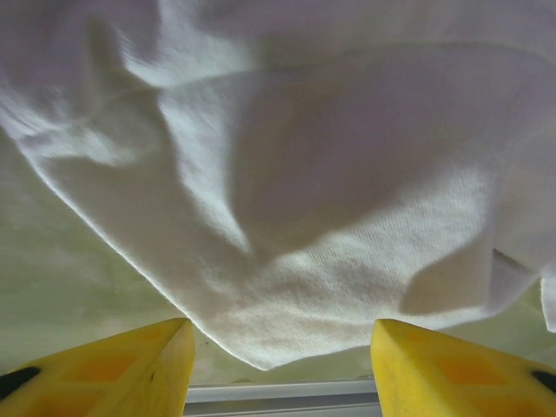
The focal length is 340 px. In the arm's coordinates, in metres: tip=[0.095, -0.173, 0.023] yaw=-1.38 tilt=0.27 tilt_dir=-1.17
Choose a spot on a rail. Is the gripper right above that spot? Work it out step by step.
Rail: at (287, 395)
Going straight down, the gripper lands at: (276, 298)
Error right in the image ~ 0.006 m
Error up in the image ~ -0.054 m
Image right, in the arm's axes = (cos(yaw), sin(yaw)) = (cos(-1.38), sin(-1.38)) = (0.190, -0.982)
Image up, in the arm's axes = (-sin(yaw), cos(yaw)) = (0.982, 0.190)
Move = error right * image right + error up * image up = 0.006 * (0.190, -0.982) + (-0.054) * (0.982, 0.190) = (-0.052, -0.016) m
New position = tip + move = (0.095, -0.173) + (-0.052, -0.016) = (0.043, -0.189) m
Length of the move = sqrt((-0.052)**2 + (-0.016)**2) = 0.054 m
Lined up (within 0.02 m)? 0.054 >= 0.02, so no
